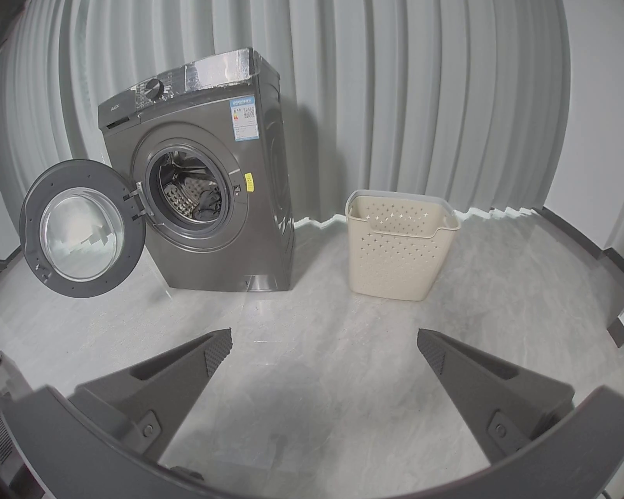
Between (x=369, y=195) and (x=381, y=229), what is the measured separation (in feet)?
0.532

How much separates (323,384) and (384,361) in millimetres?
203

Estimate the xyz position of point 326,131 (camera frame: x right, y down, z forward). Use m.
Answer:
(0.076, -0.629, 0.968)

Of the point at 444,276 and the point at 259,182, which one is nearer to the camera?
the point at 259,182

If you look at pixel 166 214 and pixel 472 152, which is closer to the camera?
pixel 166 214

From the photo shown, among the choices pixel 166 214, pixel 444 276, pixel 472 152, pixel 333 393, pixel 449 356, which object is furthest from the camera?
pixel 472 152

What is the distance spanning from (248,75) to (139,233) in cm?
63.5

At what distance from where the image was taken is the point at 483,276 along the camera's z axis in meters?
0.791

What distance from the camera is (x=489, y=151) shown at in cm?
94.6

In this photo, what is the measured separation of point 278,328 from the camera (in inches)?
28.17

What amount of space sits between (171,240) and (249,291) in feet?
1.247

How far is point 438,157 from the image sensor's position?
102.3 centimetres

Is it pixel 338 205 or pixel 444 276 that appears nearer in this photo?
pixel 444 276

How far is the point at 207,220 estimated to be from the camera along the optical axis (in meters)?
0.724

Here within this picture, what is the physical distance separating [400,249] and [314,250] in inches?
20.70

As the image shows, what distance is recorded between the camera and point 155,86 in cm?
35.7

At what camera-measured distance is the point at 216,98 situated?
1.333 feet

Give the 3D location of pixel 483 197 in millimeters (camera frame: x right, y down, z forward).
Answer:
(1265, -358, 1164)

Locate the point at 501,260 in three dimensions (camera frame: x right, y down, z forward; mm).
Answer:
(1044, 85, 851)

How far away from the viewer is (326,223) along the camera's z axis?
50.96 inches

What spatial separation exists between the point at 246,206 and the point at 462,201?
4.625 feet

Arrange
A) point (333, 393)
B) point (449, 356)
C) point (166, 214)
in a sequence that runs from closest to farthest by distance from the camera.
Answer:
point (449, 356), point (333, 393), point (166, 214)

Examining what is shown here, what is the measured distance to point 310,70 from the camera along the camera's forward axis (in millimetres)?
756
